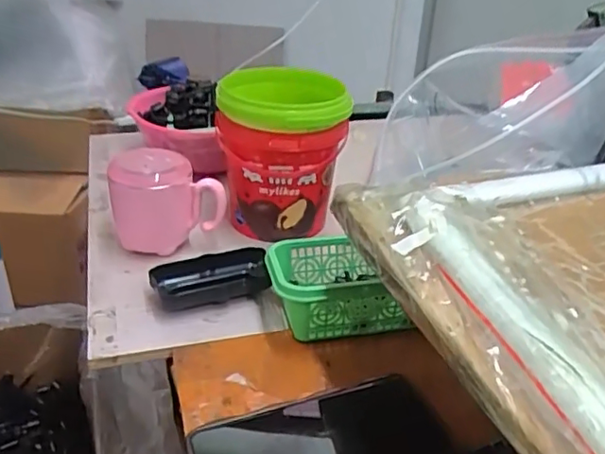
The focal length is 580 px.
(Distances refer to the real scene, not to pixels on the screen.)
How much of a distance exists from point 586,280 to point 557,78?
0.225 m

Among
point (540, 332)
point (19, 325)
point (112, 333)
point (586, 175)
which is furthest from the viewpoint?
point (19, 325)

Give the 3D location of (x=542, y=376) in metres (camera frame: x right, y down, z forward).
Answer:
(0.102, 0.064, 0.248)

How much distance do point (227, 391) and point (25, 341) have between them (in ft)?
1.942

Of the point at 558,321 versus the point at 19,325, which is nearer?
the point at 558,321

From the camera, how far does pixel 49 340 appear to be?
0.896 metres

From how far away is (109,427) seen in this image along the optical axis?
83.0 cm

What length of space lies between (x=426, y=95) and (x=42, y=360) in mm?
703

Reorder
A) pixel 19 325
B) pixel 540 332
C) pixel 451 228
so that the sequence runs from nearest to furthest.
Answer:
pixel 540 332, pixel 451 228, pixel 19 325

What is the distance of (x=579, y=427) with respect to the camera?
0.225m

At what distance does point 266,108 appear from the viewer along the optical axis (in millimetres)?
536

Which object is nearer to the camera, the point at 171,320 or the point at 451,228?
the point at 451,228

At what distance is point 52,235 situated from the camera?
156.3 cm

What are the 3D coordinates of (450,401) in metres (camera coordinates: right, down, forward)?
(0.112, 0.133, 0.441)

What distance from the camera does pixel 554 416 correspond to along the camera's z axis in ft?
0.764

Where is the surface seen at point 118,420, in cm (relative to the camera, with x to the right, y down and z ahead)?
(-26.7, 28.1, 84.3)

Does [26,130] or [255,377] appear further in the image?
[26,130]

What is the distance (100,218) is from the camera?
0.659 m

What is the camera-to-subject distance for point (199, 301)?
20.39 inches

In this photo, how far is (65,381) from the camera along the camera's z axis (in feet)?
3.042

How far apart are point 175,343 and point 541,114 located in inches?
13.86

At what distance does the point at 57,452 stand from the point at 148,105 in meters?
0.513

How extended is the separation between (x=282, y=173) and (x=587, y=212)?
0.277 m
